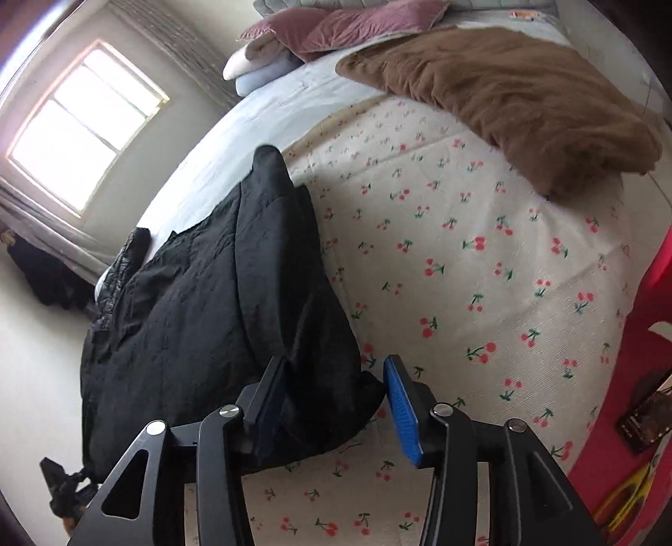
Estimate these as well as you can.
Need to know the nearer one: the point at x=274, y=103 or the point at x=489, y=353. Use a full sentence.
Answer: Weighing the point at x=274, y=103 against the point at x=489, y=353 for camera distance, the nearer is the point at x=489, y=353.
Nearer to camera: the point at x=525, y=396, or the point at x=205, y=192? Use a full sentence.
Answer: Weighing the point at x=525, y=396 against the point at x=205, y=192 for camera distance, the nearer is the point at x=525, y=396.
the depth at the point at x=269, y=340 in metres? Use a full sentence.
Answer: From the lens, the point at x=269, y=340 is about 0.140 m away.
